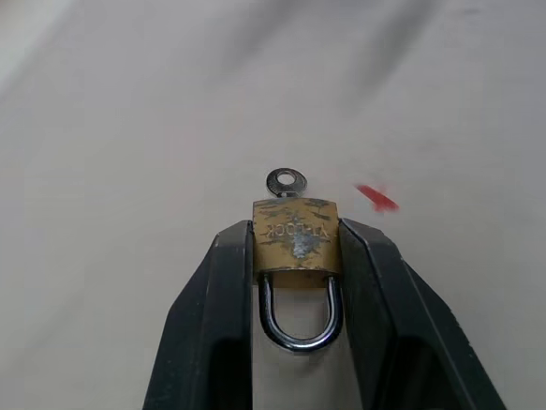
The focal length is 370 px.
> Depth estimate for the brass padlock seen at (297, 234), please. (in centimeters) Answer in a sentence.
The estimated depth of the brass padlock seen at (297, 234) from the camera is 9.3 cm.
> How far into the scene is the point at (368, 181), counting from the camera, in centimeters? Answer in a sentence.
Measured from the camera, the point at (368, 181) is 13.3 cm away.
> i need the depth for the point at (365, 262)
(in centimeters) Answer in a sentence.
In camera coordinates, the point at (365, 262) has a depth of 7.5 cm.
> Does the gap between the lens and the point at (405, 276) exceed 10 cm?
No.
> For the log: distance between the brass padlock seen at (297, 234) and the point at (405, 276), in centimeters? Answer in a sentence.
The estimated distance from the point at (405, 276) to the brass padlock seen at (297, 234) is 3.1 cm.
